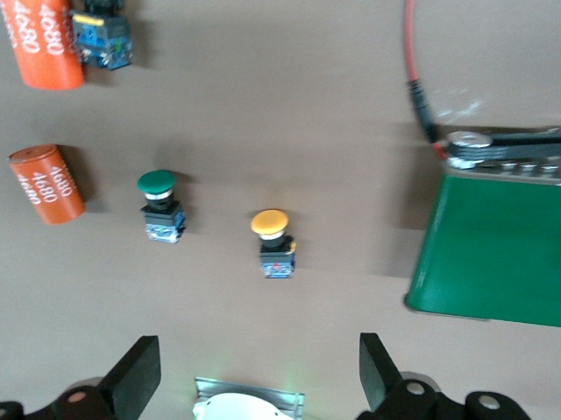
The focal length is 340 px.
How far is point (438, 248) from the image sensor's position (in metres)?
0.30

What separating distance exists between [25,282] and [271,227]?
0.42 m

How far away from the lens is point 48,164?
354mm

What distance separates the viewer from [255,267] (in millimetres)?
432

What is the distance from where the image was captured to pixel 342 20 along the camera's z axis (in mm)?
270

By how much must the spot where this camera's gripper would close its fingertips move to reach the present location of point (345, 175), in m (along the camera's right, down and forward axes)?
(0.074, -0.101, 0.180)

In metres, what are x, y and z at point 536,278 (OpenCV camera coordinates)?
(0.222, 0.057, 0.296)

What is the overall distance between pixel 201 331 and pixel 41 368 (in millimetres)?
392

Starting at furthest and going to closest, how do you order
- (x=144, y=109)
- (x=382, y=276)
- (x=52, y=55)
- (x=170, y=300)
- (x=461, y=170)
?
(x=170, y=300)
(x=382, y=276)
(x=144, y=109)
(x=52, y=55)
(x=461, y=170)

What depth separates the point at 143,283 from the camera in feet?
1.57

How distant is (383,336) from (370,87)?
13.30 inches

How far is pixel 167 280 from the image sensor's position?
0.47 m

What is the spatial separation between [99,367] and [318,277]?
1.579ft

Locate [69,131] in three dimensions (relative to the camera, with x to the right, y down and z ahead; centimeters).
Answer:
(-23.0, -8.9, 36.2)

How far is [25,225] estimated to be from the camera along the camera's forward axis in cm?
44.8

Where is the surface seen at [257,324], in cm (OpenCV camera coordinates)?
(-3.8, 16.0, 49.2)

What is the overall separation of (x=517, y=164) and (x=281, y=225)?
0.21 metres

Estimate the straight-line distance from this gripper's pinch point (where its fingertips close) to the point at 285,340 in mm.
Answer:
365

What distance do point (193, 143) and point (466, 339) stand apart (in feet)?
1.40

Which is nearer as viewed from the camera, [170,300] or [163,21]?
[163,21]

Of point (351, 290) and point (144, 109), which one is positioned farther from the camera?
point (351, 290)

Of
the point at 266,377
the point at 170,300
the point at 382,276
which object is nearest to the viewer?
the point at 382,276

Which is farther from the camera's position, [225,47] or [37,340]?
[37,340]

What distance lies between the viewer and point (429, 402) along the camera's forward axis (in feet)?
0.32

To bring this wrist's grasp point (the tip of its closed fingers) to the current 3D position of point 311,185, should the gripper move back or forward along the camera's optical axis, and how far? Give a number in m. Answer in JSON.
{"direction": "forward", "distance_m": 0.192}

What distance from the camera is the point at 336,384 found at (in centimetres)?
54.9

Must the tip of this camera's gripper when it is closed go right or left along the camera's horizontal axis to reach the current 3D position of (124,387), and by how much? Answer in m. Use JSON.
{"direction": "left", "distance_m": 0.045}
